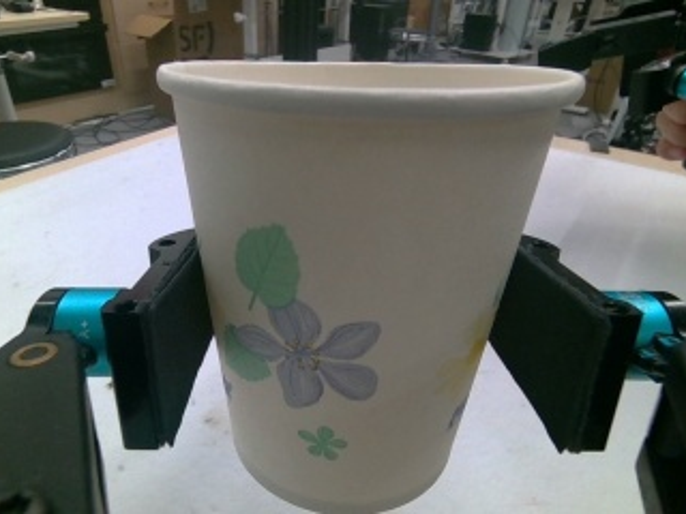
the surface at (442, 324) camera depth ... 0.08 m
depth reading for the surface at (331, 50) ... 2.56 m
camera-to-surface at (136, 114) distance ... 2.63 m
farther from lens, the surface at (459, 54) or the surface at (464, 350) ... The surface at (459, 54)
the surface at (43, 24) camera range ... 1.27 m
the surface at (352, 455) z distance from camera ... 0.09 m
